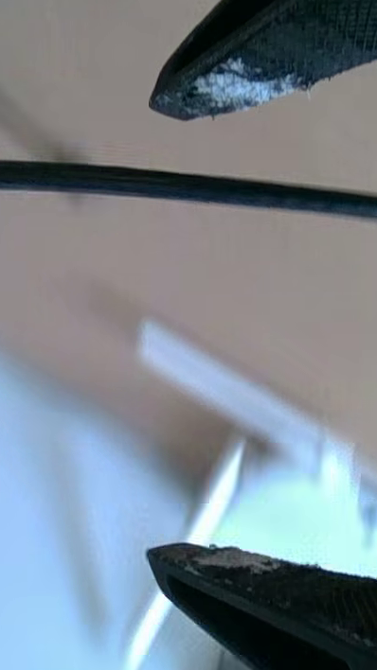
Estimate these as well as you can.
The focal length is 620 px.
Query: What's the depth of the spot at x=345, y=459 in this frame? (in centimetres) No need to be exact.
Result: About 43 cm
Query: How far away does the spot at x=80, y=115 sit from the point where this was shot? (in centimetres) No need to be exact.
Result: About 34 cm
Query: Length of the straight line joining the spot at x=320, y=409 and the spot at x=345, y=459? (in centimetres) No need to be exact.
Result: About 4 cm
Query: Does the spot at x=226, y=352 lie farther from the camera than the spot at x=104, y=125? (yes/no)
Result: Yes
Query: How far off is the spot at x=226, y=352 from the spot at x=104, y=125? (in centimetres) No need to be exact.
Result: About 17 cm
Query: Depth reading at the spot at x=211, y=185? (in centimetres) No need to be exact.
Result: About 34 cm
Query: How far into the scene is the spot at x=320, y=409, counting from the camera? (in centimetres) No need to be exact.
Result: About 43 cm
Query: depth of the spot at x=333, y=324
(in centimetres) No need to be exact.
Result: About 38 cm
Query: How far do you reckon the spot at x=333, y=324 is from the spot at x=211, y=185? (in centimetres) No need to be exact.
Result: About 11 cm
